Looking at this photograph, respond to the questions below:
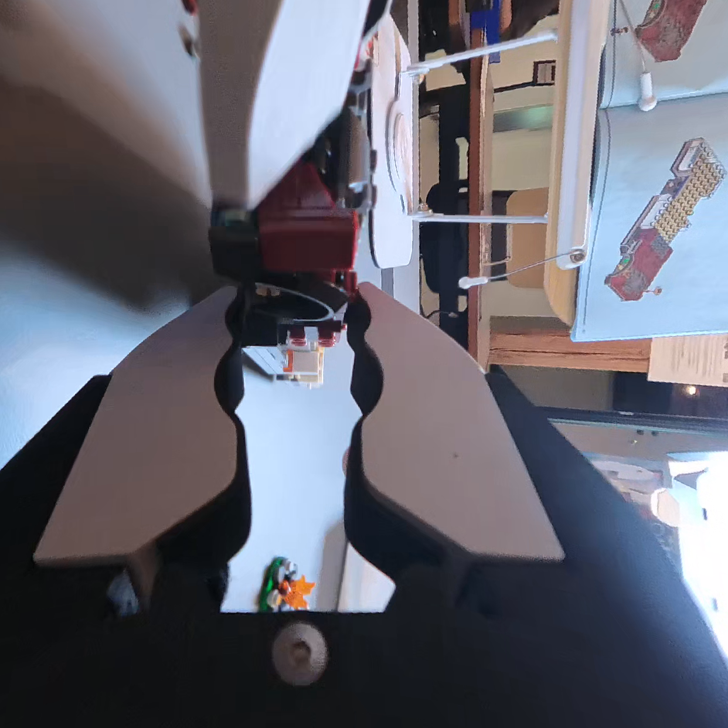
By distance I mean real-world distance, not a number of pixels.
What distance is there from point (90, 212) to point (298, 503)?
0.675ft

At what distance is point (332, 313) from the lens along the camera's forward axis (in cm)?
9.9

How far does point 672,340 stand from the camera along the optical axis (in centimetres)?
252.9

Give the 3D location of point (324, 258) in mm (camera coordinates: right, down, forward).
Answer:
(-8, -19, 79)

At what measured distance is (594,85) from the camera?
1.130 feet

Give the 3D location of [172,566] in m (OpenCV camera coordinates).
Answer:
(-0.025, 0.025, 0.060)

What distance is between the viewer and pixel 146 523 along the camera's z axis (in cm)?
6.5

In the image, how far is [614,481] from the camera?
54.2cm

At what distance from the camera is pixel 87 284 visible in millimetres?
124

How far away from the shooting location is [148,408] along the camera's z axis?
0.268 feet

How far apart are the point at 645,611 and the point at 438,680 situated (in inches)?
1.14

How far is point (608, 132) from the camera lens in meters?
0.359

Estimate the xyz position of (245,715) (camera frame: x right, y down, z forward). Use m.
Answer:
(-0.012, 0.033, 0.047)

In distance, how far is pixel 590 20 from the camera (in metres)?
0.327
